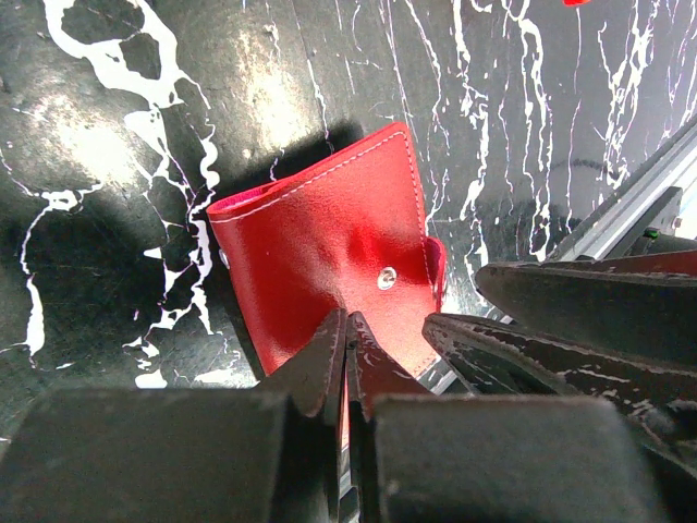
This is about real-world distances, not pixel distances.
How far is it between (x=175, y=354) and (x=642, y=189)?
389mm

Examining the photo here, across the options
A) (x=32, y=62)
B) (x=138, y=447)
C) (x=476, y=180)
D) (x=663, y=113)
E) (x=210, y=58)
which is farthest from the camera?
(x=663, y=113)

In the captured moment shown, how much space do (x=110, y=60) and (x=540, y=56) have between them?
201mm

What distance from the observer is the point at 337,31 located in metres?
0.14

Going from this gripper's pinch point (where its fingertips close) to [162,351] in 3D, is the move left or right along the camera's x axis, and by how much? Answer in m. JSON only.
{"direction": "left", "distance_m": 0.055}

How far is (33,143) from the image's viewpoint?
0.10 meters

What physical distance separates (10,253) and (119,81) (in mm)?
48

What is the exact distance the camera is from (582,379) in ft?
0.29

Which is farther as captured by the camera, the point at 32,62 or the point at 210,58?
the point at 210,58

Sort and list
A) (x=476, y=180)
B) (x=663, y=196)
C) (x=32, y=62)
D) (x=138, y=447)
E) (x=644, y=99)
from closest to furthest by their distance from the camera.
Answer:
(x=138, y=447)
(x=32, y=62)
(x=476, y=180)
(x=644, y=99)
(x=663, y=196)

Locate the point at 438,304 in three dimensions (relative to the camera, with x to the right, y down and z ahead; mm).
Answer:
(38, 17, 183)

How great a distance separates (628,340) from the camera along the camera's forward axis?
11.2 centimetres

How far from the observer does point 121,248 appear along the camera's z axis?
112 mm

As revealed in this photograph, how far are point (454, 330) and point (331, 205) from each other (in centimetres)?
5.4

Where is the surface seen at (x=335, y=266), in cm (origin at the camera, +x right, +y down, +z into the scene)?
(-0.5, 0.0, 14.2)

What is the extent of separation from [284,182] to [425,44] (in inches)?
3.46

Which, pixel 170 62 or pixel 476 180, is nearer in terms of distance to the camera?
pixel 170 62

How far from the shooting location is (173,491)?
0.097ft

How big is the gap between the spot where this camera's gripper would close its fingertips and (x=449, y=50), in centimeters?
11.7

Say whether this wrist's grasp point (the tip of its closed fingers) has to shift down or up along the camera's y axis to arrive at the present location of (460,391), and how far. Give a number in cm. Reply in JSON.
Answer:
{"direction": "down", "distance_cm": 5.7}

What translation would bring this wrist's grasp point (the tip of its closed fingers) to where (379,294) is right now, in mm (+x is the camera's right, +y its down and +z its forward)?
(13, -8, 10)

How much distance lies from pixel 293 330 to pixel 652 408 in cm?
9.7

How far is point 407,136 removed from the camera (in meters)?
0.14

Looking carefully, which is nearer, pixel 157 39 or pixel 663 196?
pixel 157 39

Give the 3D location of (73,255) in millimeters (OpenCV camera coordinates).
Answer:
(-69, -3, 106)

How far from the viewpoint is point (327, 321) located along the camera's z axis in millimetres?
132

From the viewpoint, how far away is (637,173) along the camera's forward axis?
0.35 m
